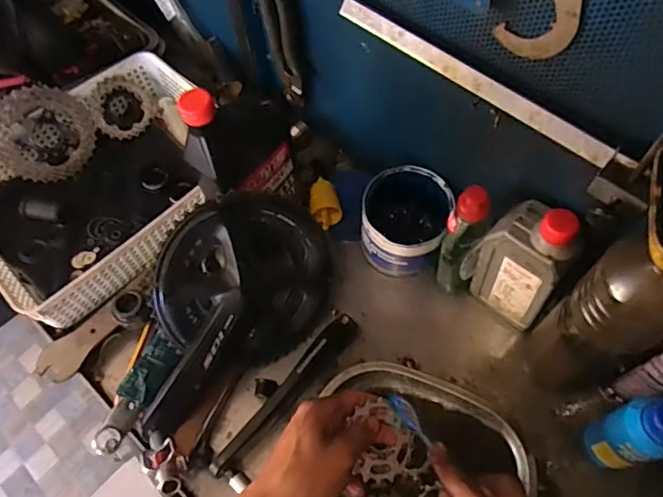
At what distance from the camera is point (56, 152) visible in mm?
715

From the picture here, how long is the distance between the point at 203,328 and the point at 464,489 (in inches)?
11.34

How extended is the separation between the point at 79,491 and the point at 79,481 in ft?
0.077

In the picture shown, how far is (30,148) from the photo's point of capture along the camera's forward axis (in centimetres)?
68.9

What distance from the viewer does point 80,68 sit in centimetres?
77.4

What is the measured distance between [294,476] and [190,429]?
18.5cm

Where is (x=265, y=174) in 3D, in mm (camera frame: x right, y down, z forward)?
(-70, -78, 555)

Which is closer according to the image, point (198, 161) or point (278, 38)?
point (198, 161)

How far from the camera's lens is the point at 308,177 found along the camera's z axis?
0.698m

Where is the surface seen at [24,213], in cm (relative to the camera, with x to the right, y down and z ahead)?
(-38.7, -4.5, 67.1)

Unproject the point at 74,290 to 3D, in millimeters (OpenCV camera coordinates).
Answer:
(-283, 46, 586)

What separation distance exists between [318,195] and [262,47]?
0.199 m

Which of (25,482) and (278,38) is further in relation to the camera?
(25,482)

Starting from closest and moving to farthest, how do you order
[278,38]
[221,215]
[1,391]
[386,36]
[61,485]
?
[386,36], [221,215], [278,38], [61,485], [1,391]

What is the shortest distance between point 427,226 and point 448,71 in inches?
9.21

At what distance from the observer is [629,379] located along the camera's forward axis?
497 mm

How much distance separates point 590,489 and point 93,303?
1.883 ft

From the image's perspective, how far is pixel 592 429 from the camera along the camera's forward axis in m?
0.511

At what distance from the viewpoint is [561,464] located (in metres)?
0.530

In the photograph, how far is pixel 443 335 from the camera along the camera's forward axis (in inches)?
24.29

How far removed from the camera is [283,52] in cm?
62.6

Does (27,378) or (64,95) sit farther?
(27,378)

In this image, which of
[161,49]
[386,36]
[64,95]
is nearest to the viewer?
[386,36]
